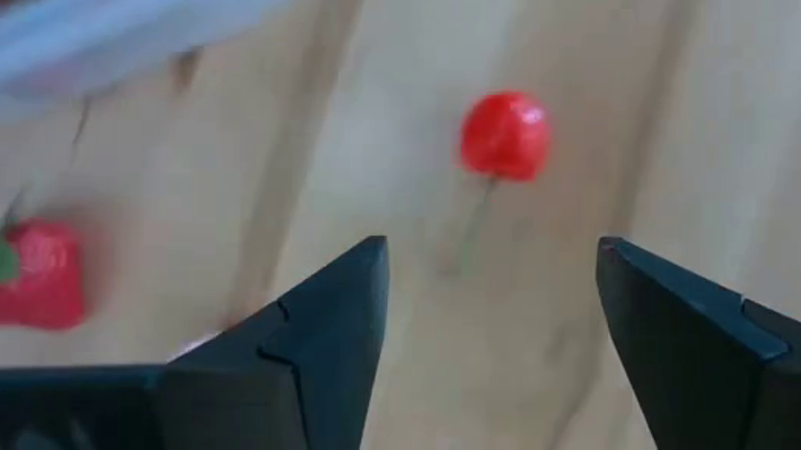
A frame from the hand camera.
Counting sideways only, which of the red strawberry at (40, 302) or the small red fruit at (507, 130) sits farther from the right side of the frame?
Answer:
The red strawberry.
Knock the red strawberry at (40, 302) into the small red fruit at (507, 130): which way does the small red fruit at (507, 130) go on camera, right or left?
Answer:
Right.
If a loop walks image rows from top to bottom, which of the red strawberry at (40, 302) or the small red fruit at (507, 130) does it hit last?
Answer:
The red strawberry.
